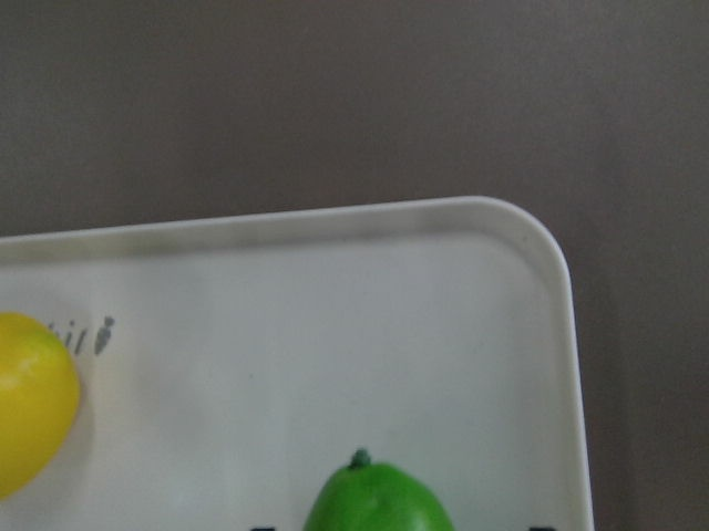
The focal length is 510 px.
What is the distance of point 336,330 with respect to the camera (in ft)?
0.679

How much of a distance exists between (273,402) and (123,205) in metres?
0.118

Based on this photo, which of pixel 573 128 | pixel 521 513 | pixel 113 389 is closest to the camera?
pixel 521 513

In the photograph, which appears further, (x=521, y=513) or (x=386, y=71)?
(x=386, y=71)

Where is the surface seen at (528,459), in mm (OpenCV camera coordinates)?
(62, 70, 183)

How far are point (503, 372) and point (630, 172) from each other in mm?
91

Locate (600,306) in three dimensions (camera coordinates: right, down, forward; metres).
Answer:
(0.090, 0.016, 0.189)

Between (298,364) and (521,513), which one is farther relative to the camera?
(298,364)

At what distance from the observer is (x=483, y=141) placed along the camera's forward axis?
0.210m

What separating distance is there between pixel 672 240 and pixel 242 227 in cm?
16.7

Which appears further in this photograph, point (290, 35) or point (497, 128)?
point (290, 35)

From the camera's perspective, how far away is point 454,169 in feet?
0.690

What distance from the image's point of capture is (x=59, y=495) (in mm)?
220

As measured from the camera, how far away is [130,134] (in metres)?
0.248

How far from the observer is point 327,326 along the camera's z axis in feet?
0.682

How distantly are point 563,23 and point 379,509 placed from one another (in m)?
0.199

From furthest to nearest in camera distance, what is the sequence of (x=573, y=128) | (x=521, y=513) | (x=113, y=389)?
1. (x=113, y=389)
2. (x=573, y=128)
3. (x=521, y=513)

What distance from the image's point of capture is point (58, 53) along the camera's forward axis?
0.268 metres

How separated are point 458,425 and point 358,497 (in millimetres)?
50

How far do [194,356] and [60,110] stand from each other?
15.0cm

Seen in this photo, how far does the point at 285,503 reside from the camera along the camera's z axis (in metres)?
0.199

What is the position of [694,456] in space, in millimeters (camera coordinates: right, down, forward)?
(115, 66, 174)

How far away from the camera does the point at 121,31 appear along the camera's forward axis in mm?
261
